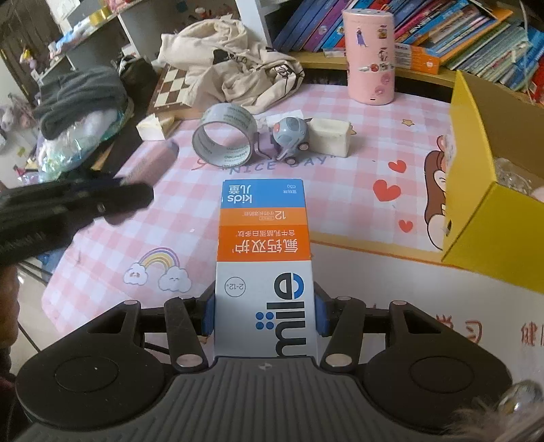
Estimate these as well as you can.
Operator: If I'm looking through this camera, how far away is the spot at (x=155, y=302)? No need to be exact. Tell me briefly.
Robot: 10 in or so.
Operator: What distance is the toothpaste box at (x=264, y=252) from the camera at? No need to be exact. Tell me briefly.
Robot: Approximately 5 in.
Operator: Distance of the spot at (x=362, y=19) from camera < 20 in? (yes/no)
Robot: Yes.
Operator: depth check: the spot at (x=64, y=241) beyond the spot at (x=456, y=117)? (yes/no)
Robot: No.
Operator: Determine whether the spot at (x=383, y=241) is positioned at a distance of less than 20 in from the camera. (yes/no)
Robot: Yes.
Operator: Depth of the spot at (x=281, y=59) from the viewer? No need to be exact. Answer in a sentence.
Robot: It's 16 in away.
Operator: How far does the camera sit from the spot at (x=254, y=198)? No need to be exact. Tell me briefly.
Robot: 6 in, roughly.
